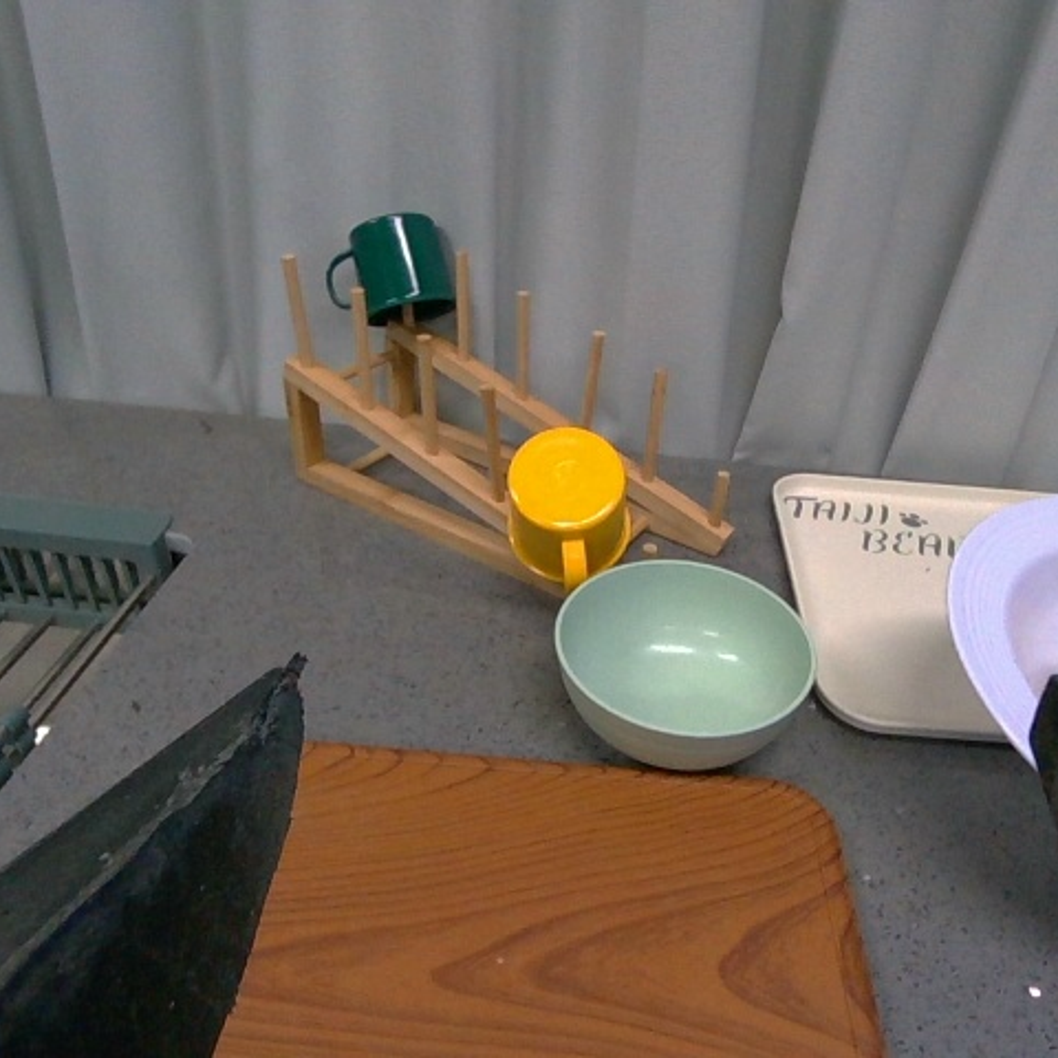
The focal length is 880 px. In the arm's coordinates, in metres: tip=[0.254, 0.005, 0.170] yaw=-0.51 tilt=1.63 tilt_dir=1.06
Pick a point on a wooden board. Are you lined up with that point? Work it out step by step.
Wooden board: at (536, 907)
Spot straight below the gripper: below the picture
Error right in the picture: about -0.020 m
Error up in the picture: about 0.190 m
Picture right, in the arm's axes = (cos(yaw), sin(yaw)) = (cos(-0.51), sin(-0.51)) = (0.873, -0.488)
Picture up, in the arm's axes = (-sin(yaw), cos(yaw)) = (0.488, 0.873)
Move = error right * picture right + error up * picture up = -0.020 * (0.873, -0.488) + 0.190 * (0.488, 0.873) = (0.075, 0.176) m
New position = tip + move = (0.254, 0.005) + (0.075, 0.176) = (0.329, 0.181) m
Distance to move = sqrt(0.075^2 + 0.176^2) = 0.191 m
Lined up (within 0.02 m)? 0.191 >= 0.02, so no
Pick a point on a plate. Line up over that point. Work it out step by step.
Plate: at (1043, 607)
Spot straight below the gripper: below the picture
Error right in the picture: about 0.232 m
Error up in the picture: about 0.297 m
Picture right, in the arm's axes = (cos(yaw), sin(yaw)) = (cos(-0.51), sin(-0.51)) = (0.873, -0.488)
Picture up, in the arm's axes = (-sin(yaw), cos(yaw)) = (0.488, 0.873)
Move = error right * picture right + error up * picture up = 0.232 * (0.873, -0.488) + 0.297 * (0.488, 0.873) = (0.347, 0.146) m
New position = tip + move = (0.254, 0.005) + (0.347, 0.146) = (0.601, 0.151) m
Distance to move = sqrt(0.347^2 + 0.146^2) = 0.376 m
Lined up before moving (within 0.02 m)? 0.376 >= 0.02, so no
